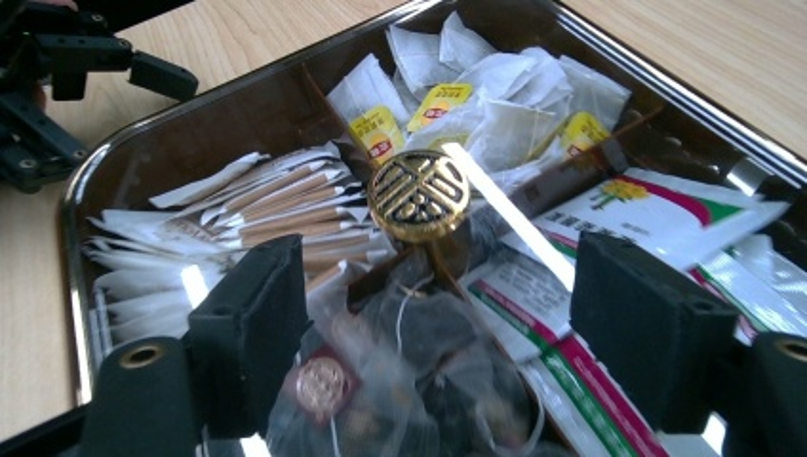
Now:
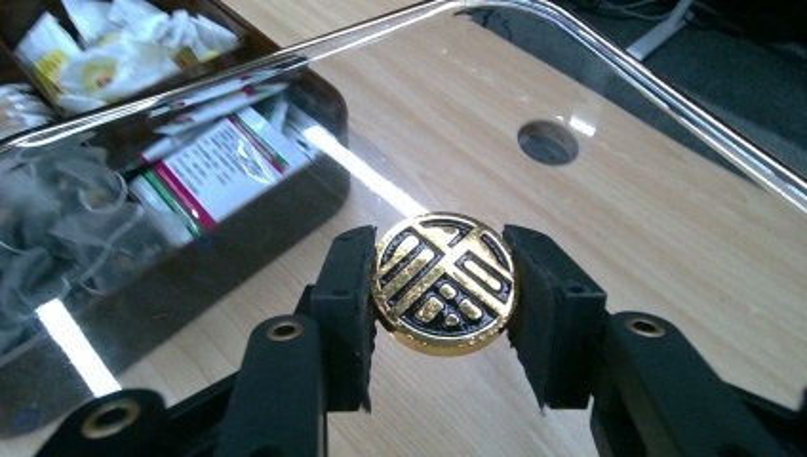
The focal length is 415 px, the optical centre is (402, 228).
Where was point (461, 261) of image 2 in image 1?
moved
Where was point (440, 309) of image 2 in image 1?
moved
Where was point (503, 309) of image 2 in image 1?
moved
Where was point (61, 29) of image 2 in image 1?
[384, 75]
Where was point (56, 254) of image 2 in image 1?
out of view
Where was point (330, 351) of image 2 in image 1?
on the gripper
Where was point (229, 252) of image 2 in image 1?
out of view
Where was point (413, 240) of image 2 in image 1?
moved
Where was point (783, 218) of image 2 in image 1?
out of view
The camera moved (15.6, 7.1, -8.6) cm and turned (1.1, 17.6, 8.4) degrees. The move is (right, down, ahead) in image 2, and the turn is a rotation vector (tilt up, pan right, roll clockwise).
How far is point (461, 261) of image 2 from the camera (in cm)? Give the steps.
Same point in image 1: it moved, so can't triangulate
Depth ≈ 9.2 cm
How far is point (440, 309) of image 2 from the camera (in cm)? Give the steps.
Same point in image 1: it moved, so can't triangulate
Depth ≈ 8.6 cm
